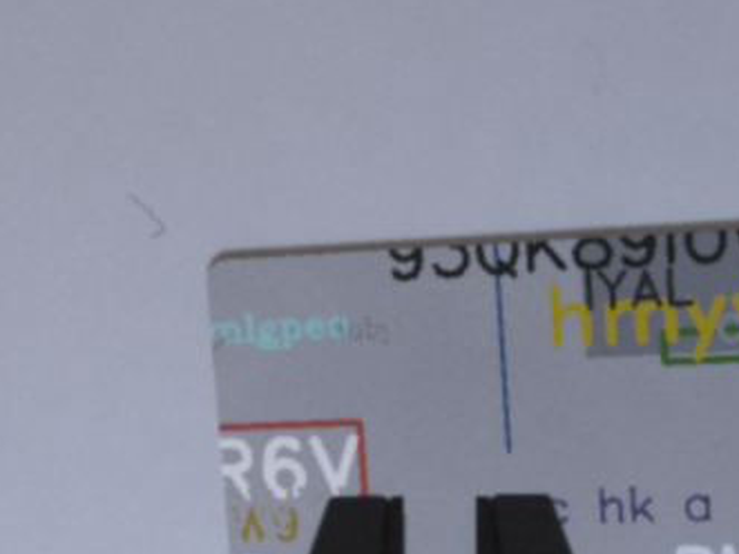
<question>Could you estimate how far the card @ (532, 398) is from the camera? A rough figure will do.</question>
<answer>0.15 meters</answer>
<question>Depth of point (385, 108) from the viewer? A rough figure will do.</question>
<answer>0.15 meters</answer>
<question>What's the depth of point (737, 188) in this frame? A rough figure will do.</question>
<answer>0.14 meters</answer>
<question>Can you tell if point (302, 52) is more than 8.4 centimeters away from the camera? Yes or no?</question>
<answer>yes</answer>
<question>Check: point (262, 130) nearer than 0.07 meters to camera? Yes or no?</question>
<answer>no</answer>
